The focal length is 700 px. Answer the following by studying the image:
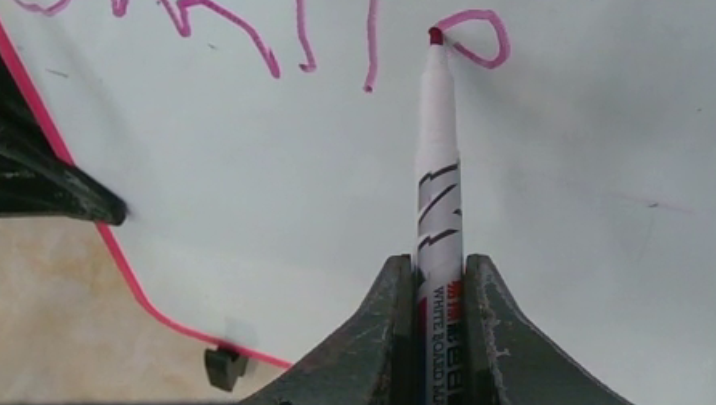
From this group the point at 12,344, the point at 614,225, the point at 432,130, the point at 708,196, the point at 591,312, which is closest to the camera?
the point at 432,130

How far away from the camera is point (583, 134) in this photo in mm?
178

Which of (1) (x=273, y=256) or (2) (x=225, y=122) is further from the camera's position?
(1) (x=273, y=256)

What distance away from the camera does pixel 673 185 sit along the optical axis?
0.177 m

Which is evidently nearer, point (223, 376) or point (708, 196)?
point (708, 196)

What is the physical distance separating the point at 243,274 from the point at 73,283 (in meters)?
0.169

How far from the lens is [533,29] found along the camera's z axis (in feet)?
0.528

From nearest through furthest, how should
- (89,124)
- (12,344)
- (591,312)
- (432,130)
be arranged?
(432,130), (591,312), (89,124), (12,344)

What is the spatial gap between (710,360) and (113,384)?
0.331 meters

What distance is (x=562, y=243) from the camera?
214 millimetres

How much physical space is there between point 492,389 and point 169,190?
0.224 m

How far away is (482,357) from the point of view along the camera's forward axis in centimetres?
8.8

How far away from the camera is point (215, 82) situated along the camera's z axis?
0.222 metres

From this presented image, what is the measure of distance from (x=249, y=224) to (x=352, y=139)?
0.078m

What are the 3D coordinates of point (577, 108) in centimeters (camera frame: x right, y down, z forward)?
(5.7, -2.4, 17.3)

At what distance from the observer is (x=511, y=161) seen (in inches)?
7.75

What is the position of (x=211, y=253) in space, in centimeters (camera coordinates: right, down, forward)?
(-6.1, 2.1, 30.8)

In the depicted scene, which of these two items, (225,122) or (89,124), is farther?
(89,124)

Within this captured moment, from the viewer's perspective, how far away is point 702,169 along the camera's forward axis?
17.0cm

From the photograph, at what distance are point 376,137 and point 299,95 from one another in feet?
0.086

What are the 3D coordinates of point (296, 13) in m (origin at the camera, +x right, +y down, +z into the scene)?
(-0.016, -0.050, 0.188)

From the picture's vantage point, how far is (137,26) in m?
0.217

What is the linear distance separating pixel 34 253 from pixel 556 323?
1.066 ft
